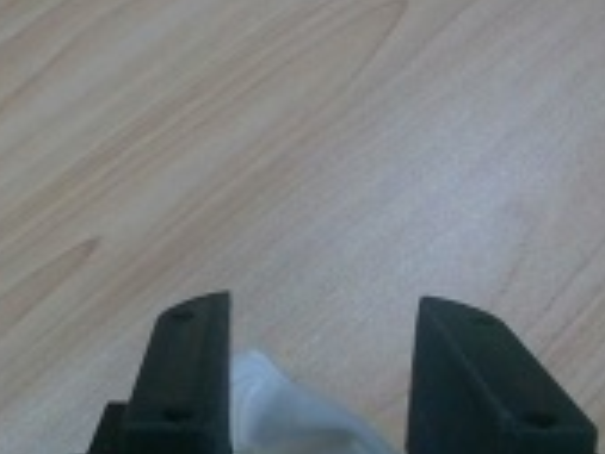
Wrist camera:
Question: Depth reading at the surface at (248, 12) in centimeters? Answer in JSON.
Answer: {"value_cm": 20.7}

Question: Okay, the surface at (73, 1) versus the surface at (62, 330): which one's closer to the camera? Answer in JSON.
Answer: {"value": "surface at (62, 330)"}

Question: Next, the distance between the surface at (62, 330) and the surface at (248, 12). (in centimeters) Answer in JSON.
Answer: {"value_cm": 9.7}

Question: In this picture, how far from the camera is the surface at (327, 187) in centimeters? Answer in JSON.
Answer: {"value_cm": 17.7}

Question: Distance of the surface at (323, 91) from the lens in centimeters? Answer in JSON.
Answer: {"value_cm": 19.1}

